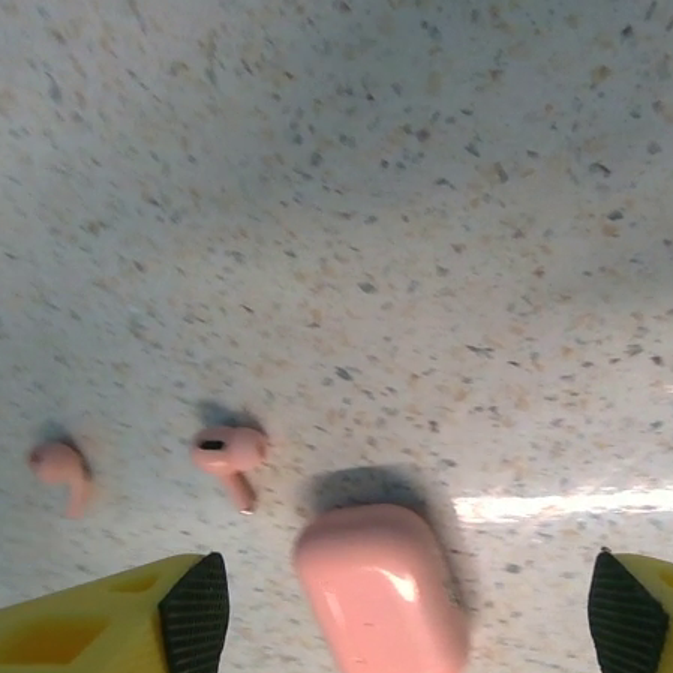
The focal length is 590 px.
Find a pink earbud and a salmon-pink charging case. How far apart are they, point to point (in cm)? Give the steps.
Pink earbud: at (57, 463), depth ≈ 20.6 cm
Salmon-pink charging case: at (370, 565), depth ≈ 16.0 cm
Offset in the image plane ≈ 11.5 cm
Depth offset = 20.6 - 16.0 = 4.6 cm
Total distance = √(offset in the image plane² + depth offset²) = √(11.5² + 4.6²) = 12.4 cm
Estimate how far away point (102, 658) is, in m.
0.06
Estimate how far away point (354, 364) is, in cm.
16.5
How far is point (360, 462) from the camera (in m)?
0.17
